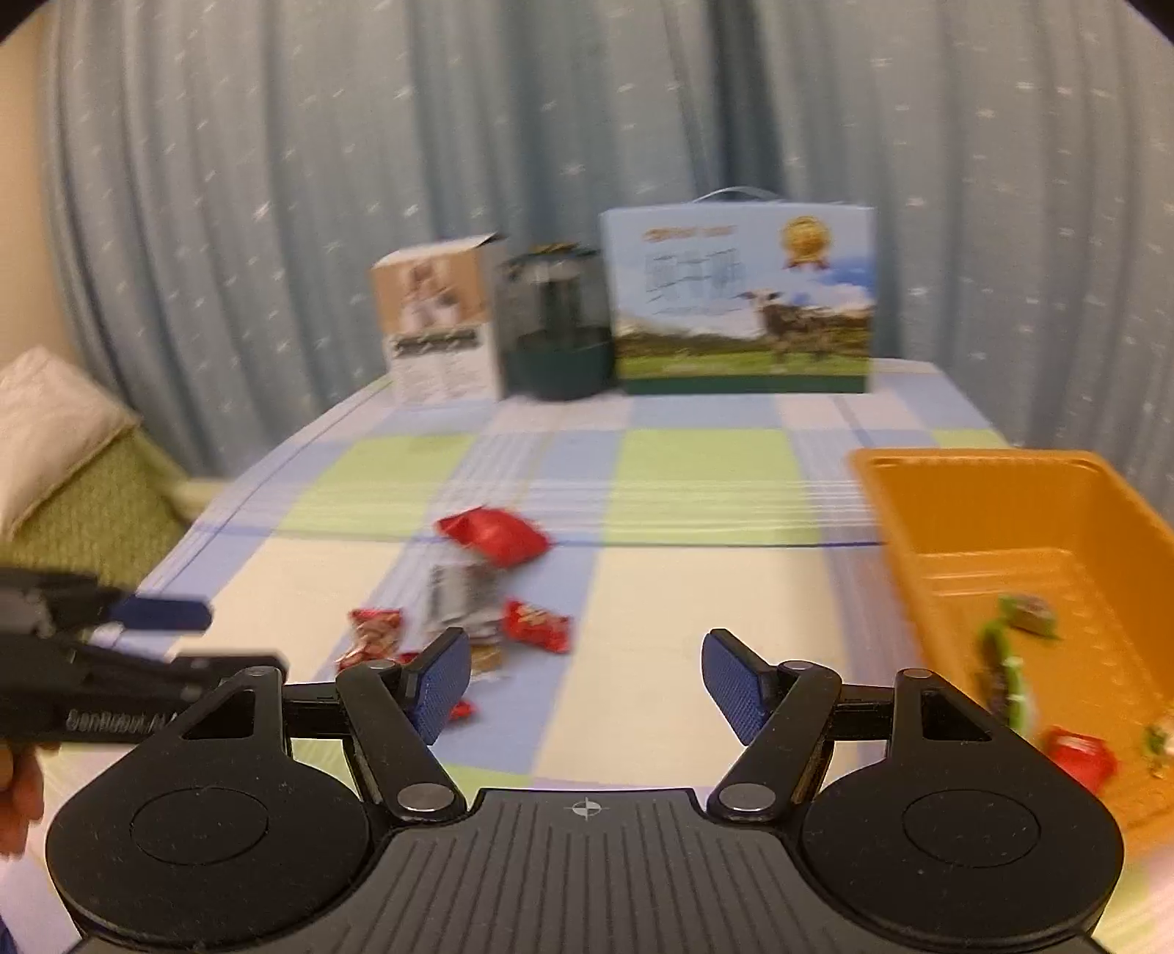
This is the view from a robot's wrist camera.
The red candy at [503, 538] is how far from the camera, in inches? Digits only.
13.6
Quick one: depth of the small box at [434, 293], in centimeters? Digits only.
56.5
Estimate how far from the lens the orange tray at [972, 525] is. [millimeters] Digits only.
295
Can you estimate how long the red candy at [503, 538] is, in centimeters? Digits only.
5.8
